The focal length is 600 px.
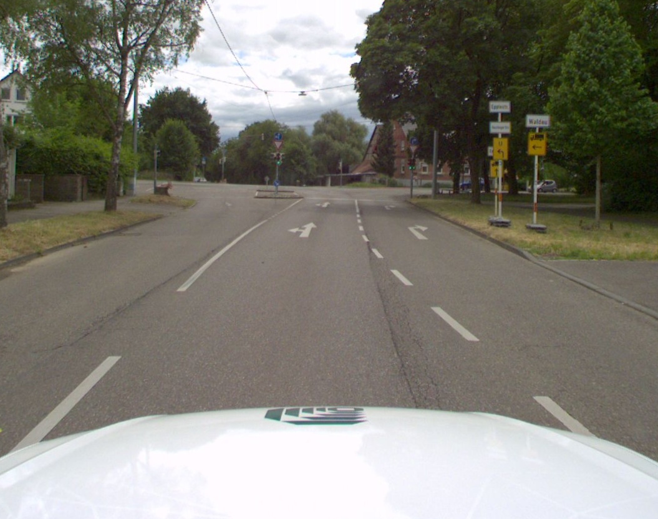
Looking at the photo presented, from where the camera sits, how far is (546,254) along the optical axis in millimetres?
12693

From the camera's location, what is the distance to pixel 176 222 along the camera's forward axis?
19791 millimetres

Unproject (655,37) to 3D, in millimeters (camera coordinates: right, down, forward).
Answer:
(11014, -7449, 20033)

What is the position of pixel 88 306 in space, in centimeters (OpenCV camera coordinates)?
(-295, 54, 743)

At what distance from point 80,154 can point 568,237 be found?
852 inches

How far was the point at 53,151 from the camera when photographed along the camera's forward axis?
26.2 m

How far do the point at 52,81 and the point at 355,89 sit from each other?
54.5 feet

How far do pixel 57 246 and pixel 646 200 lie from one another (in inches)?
991

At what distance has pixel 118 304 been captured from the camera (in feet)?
24.4

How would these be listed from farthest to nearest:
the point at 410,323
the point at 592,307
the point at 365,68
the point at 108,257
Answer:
the point at 365,68, the point at 108,257, the point at 592,307, the point at 410,323

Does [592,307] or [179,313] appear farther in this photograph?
[592,307]

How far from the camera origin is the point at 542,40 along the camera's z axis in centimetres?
2917

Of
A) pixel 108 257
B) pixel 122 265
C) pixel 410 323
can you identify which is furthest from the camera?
pixel 108 257

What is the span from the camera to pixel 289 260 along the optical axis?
1133cm

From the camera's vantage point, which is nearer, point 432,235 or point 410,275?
point 410,275

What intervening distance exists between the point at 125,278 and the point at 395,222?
1353cm

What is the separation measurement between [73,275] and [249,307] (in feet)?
12.5

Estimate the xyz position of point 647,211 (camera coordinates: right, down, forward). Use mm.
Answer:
(14121, -2209, 27484)

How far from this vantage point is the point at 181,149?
223 feet

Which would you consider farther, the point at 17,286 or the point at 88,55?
the point at 88,55

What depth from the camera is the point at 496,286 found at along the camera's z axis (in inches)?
356

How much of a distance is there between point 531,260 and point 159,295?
24.0 feet

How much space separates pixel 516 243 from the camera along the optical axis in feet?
45.1
